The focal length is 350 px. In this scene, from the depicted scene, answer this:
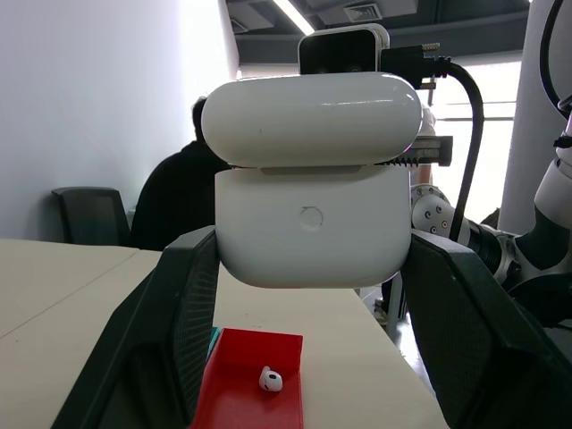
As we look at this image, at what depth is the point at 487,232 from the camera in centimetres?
29.2

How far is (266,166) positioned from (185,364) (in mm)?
47

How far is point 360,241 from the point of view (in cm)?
8.7

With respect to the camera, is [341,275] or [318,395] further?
[318,395]

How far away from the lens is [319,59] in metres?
0.198

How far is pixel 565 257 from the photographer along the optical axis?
0.973ft

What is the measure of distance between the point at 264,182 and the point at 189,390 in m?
0.049

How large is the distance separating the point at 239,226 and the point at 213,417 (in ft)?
0.773

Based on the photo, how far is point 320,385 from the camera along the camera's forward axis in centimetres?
34.0

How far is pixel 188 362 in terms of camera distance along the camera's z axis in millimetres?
68

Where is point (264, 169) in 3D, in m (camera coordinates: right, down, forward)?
(-0.005, -0.012, 0.090)

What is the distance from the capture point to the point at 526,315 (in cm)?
6.1

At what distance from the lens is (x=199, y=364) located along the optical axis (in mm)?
75

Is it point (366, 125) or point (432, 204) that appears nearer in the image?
point (366, 125)

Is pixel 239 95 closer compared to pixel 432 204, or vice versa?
pixel 239 95

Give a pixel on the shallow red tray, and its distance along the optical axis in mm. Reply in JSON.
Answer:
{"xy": [234, 393], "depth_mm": 295}

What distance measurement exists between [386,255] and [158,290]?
0.053 metres

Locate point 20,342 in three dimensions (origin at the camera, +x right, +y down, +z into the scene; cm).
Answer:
(-27.2, 13.1, 36.1)
